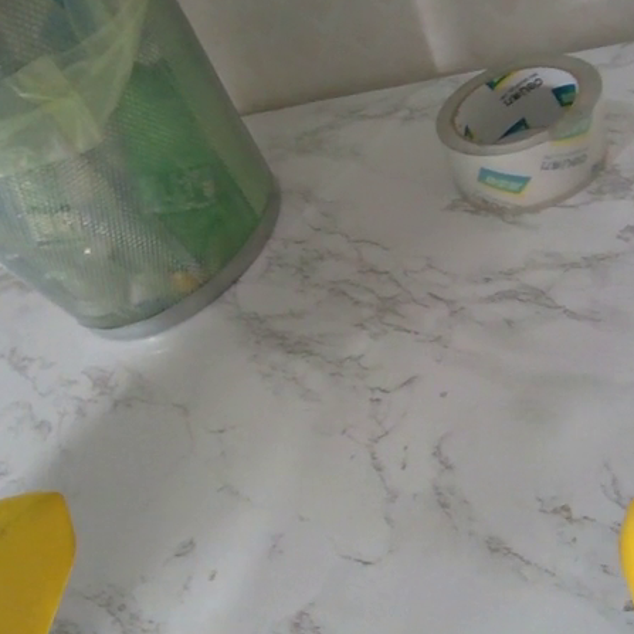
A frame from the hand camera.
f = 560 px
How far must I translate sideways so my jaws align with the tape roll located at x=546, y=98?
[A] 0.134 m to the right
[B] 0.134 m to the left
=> A
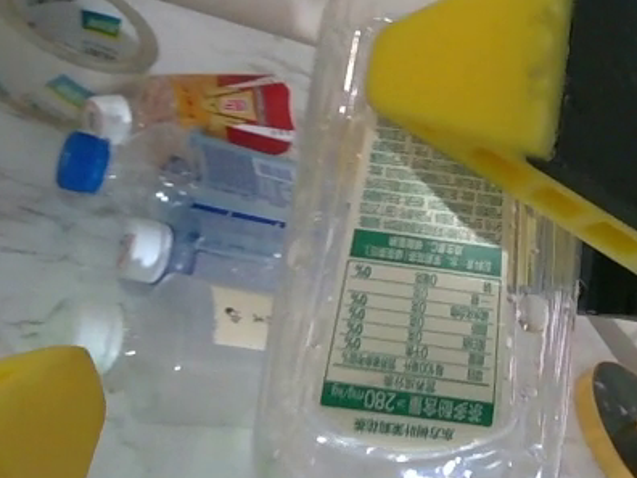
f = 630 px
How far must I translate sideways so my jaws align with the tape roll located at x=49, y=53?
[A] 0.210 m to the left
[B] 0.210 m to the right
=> A
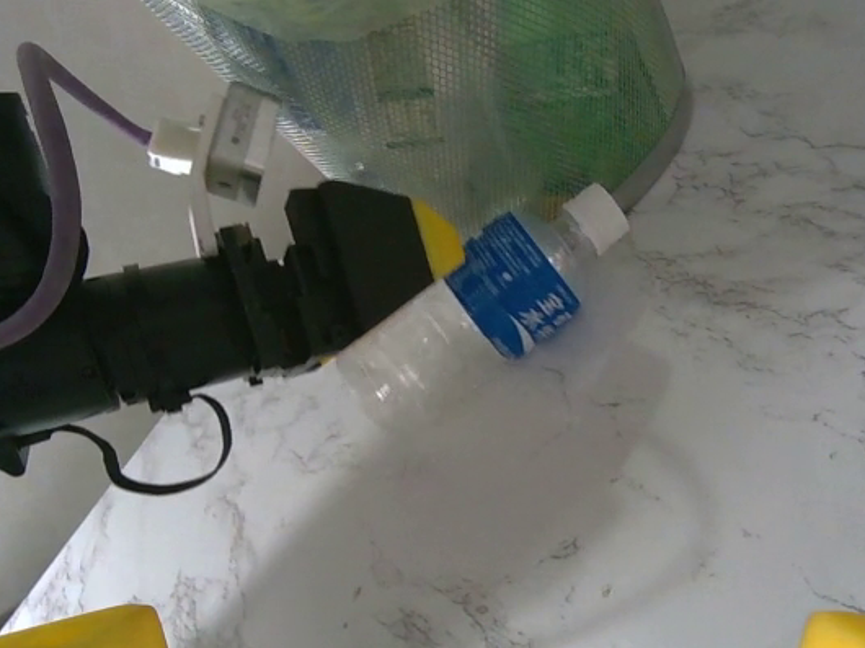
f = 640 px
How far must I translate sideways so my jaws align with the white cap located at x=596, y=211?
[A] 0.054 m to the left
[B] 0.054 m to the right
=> B
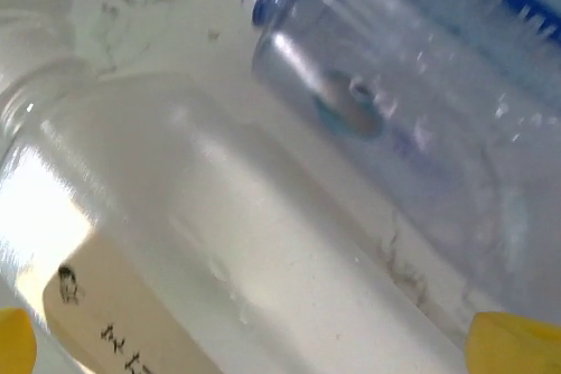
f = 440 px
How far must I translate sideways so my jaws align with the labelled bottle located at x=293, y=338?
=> 0.014 m to the right
